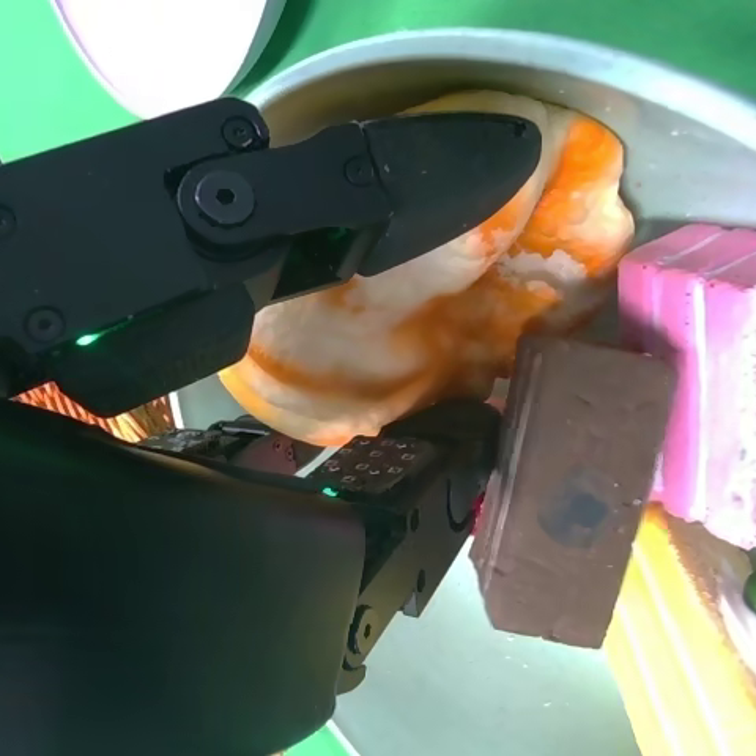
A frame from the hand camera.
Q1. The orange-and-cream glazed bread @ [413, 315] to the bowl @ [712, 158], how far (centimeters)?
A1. 7.4 cm

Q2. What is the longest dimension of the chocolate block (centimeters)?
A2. 6.3 cm

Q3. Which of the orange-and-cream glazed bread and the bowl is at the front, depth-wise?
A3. The bowl

